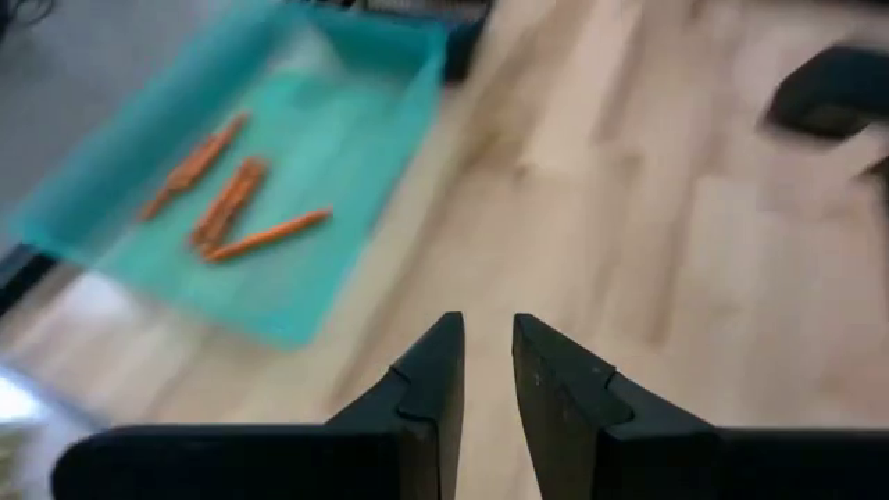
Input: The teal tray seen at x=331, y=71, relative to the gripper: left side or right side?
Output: Left.
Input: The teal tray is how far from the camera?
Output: 40.5cm.
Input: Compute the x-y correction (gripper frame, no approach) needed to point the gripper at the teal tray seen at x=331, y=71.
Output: 11.7cm left, then 7.2cm up.
